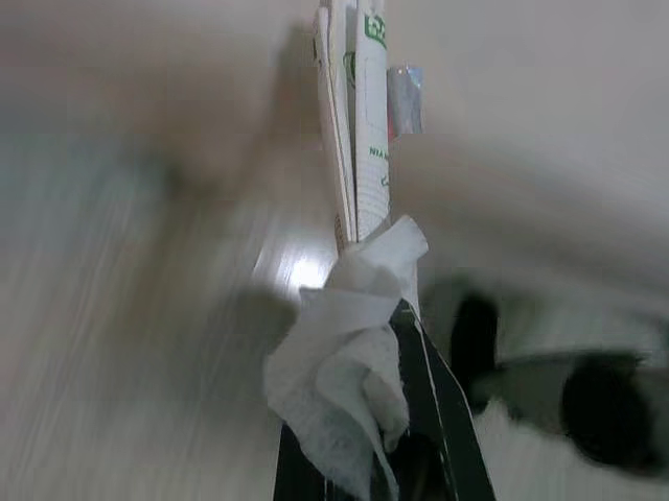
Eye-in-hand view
Could you tell me how far apart the flat white packet at (361, 116) and the spot at pixel (297, 449) really are? (Unit: inches) Reply in plain English. -> approx 3.6 in
Is the spot at pixel (297, 449) at a shallower depth than the spot at pixel (409, 224)? Answer yes or no. -> yes
How far from the spot at pixel (409, 224) is the spot at pixel (437, 416)? (Unit: inches) Reply in plain English. -> Approximately 1.9 in.
Where along the depth axis is the flat white packet at (361, 116), counting from the camera? (Unit: inches) Reply in plain English. -> 4.8 in, roughly.
Need depth of the spot at pixel (373, 126) from the camera. (Unit: inches) Reply in plain English. -> It's 4.8 in away.
